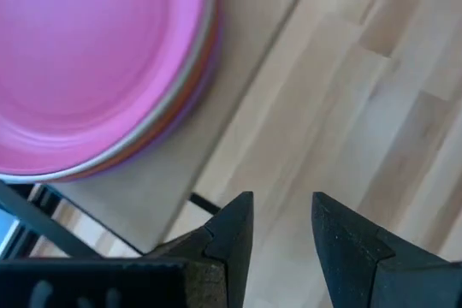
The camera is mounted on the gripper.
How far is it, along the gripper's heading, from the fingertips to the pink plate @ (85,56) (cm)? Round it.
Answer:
7 centimetres
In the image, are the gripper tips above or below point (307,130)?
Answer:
Below
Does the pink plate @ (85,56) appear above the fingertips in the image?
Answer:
Yes
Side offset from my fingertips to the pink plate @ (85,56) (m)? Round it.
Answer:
Left 0.11 metres
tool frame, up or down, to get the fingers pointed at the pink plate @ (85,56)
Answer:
Up
